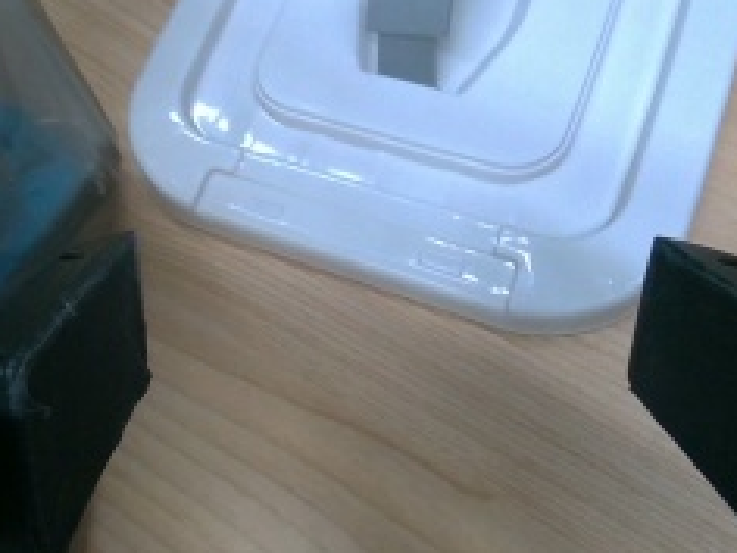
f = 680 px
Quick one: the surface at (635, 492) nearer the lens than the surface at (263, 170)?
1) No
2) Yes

2) Yes

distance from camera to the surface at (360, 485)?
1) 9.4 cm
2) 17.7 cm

2) 17.7 cm

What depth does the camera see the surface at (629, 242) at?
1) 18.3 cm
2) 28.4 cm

1) 18.3 cm

